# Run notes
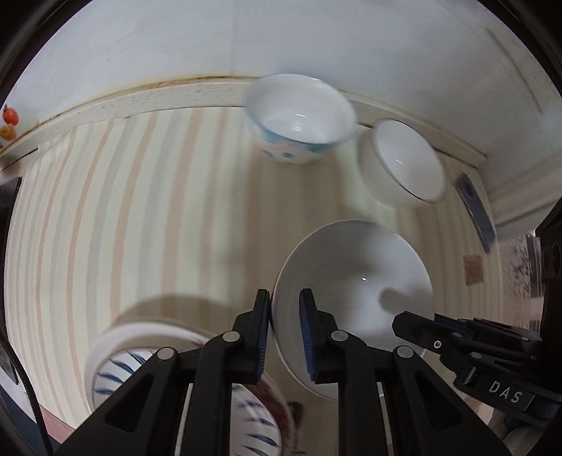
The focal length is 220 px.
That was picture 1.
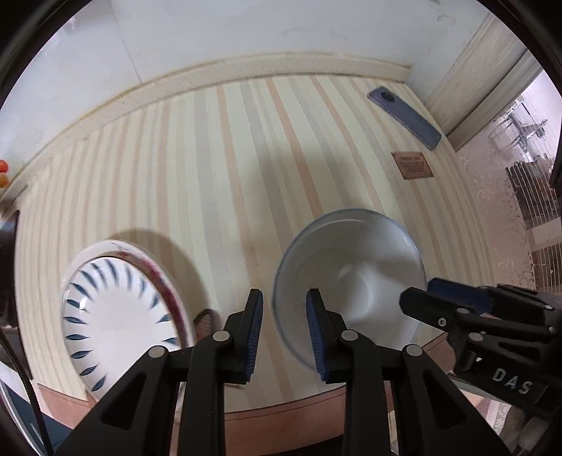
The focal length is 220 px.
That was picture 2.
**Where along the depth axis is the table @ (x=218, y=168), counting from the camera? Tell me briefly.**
9.6in from the camera.

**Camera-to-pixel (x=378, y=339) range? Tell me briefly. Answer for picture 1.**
Around 5.4in.

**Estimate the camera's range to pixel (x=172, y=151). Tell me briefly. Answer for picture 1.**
It's roughly 8.3in from the lens.

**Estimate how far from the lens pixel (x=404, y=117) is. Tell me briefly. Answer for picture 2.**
11.6in, roughly.

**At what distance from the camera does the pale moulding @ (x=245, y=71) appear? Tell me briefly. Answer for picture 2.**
Approximately 10.9in.

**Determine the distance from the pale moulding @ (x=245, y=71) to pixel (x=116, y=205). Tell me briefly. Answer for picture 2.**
roughly 11.3in

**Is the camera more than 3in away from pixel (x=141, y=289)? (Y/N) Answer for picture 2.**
Y

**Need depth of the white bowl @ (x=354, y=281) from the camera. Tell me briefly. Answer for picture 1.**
The white bowl @ (x=354, y=281) sits about 5.8in away.

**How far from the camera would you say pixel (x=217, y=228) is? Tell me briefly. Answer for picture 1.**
Roughly 7.9in from the viewpoint.

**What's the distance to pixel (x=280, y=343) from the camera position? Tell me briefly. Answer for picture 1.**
That's 4.1in.

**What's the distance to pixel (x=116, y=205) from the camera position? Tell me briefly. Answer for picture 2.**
Close to 8.6in.

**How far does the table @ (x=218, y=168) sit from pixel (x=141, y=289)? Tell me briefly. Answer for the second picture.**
roughly 6.4in

